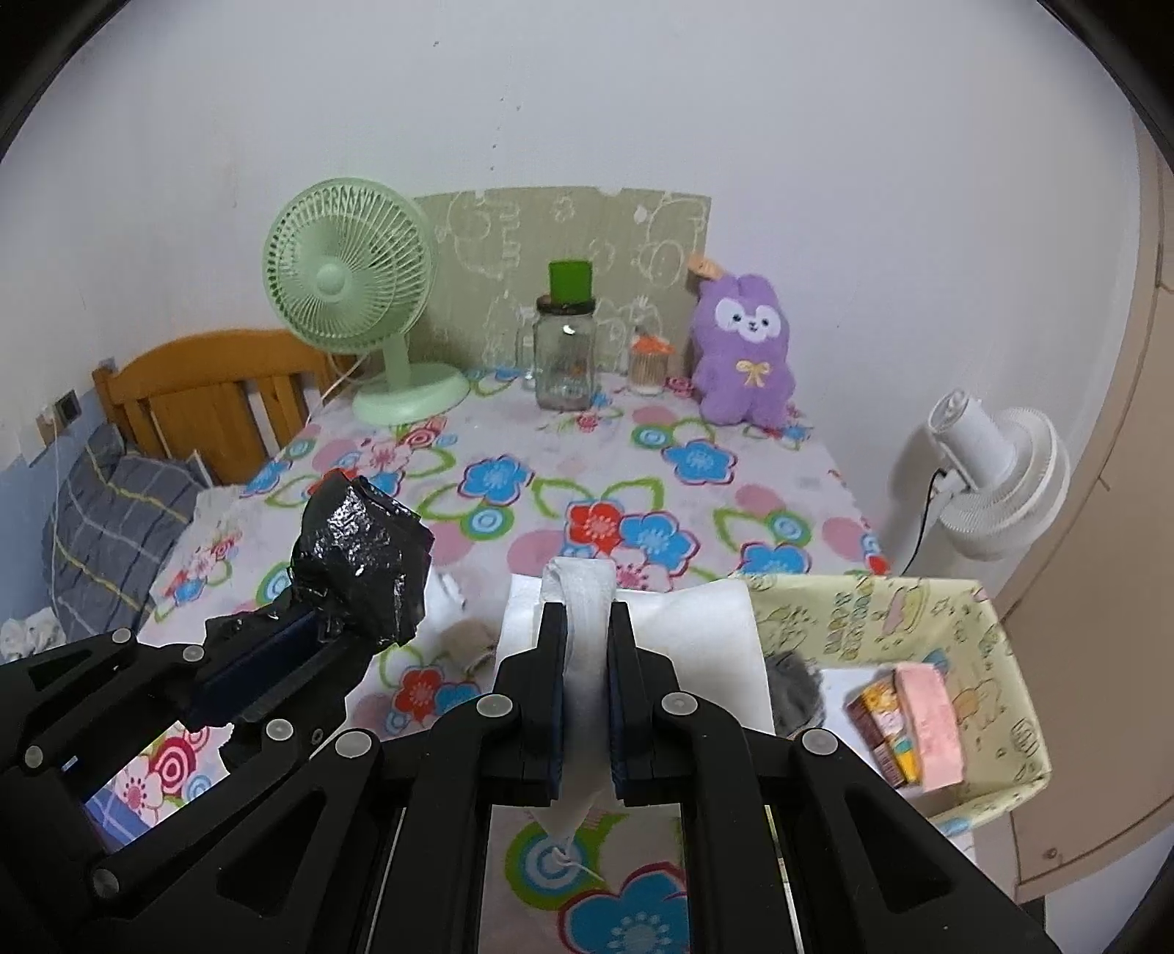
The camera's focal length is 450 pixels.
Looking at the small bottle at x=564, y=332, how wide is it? 72 mm
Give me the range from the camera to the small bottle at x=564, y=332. 502 mm
